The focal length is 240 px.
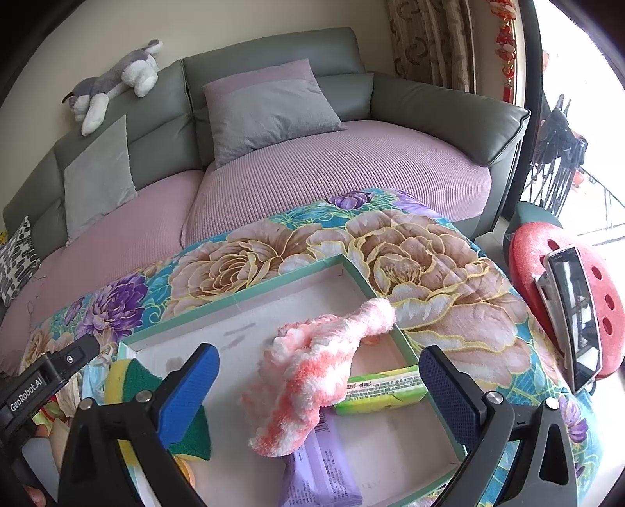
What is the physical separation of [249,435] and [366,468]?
99 millimetres

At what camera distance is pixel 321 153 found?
0.51 metres

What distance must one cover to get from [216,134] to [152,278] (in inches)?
20.05

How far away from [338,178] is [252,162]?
0.836 feet

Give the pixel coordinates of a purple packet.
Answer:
[324, 468]

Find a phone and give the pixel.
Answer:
[574, 312]

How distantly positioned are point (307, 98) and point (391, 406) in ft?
2.60

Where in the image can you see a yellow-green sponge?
(133, 376)

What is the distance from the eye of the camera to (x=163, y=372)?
0.21 metres

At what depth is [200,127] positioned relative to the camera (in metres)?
0.69

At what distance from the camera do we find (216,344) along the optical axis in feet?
0.74

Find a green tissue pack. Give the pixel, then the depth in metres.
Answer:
(381, 390), 0.135 metres

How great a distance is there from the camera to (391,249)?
27.2 cm

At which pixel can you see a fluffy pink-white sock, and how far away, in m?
(309, 371), 0.116 m

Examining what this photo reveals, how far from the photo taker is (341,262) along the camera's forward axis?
0.816ft

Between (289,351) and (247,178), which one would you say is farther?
(247,178)

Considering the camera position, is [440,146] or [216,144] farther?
[216,144]

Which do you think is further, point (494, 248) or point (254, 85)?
point (494, 248)

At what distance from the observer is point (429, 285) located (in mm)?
225

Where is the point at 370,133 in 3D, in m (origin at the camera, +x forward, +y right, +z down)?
(0.593, 0.155, -0.411)

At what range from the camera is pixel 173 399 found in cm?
6.6

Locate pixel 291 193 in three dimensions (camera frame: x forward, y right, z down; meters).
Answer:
(0.428, -0.048, -0.153)

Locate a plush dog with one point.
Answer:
[117,80]
